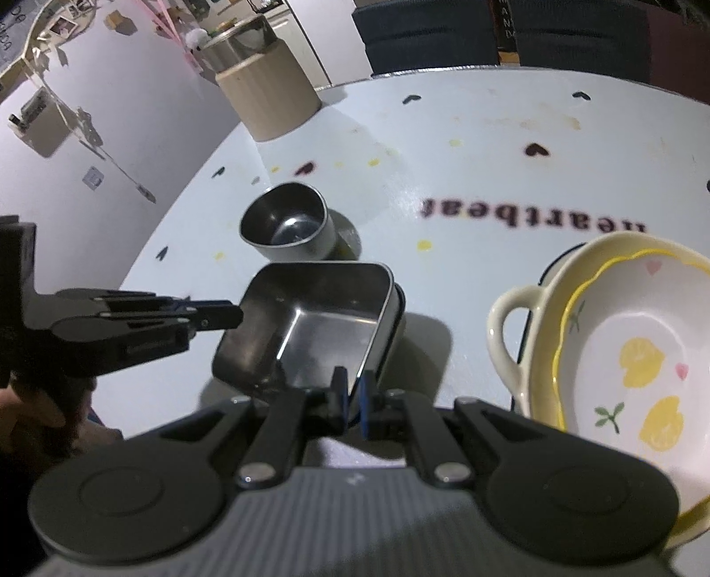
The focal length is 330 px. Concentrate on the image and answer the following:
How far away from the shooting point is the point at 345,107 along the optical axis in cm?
45.6

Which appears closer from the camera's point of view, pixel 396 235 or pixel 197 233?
pixel 396 235

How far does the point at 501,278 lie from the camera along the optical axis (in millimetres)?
224

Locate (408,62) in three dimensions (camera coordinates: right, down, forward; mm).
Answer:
(141, -656, 711)

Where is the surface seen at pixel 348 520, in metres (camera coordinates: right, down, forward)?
(-0.001, 0.035, 0.044)

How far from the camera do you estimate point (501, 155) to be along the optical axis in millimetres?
285

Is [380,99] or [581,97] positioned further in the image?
[380,99]

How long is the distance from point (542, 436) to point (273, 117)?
56.1 centimetres

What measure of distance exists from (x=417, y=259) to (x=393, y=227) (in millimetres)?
46

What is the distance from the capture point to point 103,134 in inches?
28.38

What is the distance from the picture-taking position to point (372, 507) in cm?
4.8

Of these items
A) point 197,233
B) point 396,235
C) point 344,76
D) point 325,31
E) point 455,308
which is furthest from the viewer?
point 344,76

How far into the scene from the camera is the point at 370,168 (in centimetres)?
34.5

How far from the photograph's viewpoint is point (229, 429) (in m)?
0.070

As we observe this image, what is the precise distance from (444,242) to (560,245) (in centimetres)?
9.6

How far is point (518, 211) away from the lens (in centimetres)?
24.7

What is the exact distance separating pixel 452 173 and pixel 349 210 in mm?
110

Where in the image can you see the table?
(444,147)
